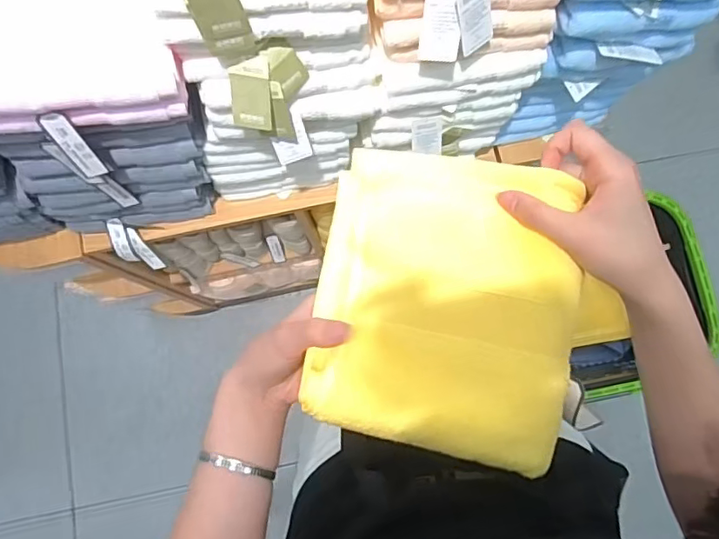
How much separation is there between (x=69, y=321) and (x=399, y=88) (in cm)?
119.9

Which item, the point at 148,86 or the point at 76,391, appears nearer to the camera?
the point at 148,86

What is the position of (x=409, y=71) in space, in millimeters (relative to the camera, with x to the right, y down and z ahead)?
(56, -216, 603)

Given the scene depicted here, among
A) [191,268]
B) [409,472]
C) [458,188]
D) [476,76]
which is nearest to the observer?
[458,188]

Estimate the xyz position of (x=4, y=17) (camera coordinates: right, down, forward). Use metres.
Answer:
(-0.306, -0.218, 0.507)

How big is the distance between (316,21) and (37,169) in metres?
0.37

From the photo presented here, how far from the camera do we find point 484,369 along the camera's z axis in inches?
13.15

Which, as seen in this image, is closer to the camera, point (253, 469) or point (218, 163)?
point (253, 469)

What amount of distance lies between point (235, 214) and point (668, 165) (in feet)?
4.64

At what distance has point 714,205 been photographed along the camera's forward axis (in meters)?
1.62

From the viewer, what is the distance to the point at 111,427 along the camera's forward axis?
1495 mm

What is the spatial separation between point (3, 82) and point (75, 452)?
4.066 ft

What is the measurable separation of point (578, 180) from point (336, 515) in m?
0.33

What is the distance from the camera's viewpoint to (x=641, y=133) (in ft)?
5.38

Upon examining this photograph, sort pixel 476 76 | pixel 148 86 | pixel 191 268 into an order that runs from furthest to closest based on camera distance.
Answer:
pixel 191 268
pixel 476 76
pixel 148 86

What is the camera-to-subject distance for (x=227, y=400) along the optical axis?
15.59 inches

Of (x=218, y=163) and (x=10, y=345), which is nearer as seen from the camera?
(x=218, y=163)

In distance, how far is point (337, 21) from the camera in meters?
0.51

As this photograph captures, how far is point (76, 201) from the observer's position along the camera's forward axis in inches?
28.24

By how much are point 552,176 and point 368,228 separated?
12.6 cm

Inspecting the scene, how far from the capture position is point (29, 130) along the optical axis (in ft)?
1.78

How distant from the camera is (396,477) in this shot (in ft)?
1.49

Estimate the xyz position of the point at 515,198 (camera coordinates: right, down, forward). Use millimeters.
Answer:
(103, -46, 355)
